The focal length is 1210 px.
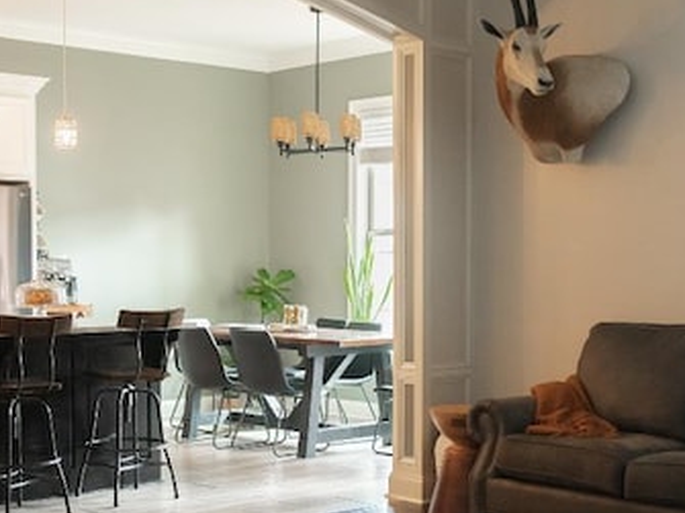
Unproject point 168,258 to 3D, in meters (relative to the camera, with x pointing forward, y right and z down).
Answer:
(10.19, -1.47, 0.02)

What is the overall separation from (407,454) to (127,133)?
14.9ft

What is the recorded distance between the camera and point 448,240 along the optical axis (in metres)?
6.55

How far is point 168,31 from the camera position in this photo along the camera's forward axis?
9.78m

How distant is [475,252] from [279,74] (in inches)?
188

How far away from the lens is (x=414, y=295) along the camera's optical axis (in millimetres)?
6454

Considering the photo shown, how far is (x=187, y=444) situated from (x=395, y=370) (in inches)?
99.5

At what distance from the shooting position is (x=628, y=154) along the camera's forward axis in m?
5.99

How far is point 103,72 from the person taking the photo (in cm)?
976

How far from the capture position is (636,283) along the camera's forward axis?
19.5 feet

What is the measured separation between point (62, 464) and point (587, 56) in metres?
3.45

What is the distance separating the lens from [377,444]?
8.28m

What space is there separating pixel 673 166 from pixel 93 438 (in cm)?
332

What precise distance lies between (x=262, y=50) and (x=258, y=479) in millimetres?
4798

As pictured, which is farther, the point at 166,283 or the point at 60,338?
the point at 166,283

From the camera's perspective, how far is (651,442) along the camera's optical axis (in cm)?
508

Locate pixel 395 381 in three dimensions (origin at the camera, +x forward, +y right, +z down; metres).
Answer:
(6.55, 0.28, 0.67)

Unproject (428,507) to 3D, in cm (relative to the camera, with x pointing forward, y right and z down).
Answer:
(610, 43, 126)

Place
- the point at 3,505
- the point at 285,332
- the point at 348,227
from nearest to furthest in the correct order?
the point at 3,505
the point at 285,332
the point at 348,227

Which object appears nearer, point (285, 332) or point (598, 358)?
point (598, 358)

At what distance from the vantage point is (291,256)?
1069 cm

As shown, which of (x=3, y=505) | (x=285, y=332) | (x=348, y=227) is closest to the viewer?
(x=3, y=505)

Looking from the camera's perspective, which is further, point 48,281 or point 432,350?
point 48,281
